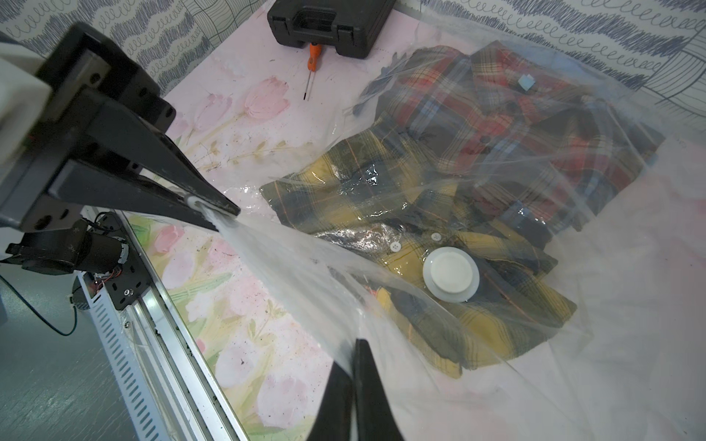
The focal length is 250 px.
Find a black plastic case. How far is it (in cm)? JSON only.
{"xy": [342, 23], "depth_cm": 46.3}
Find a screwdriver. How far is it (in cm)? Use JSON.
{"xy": [314, 48], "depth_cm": 52.6}
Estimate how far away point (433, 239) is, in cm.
32.5
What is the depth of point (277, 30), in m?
0.538
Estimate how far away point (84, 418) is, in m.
0.391
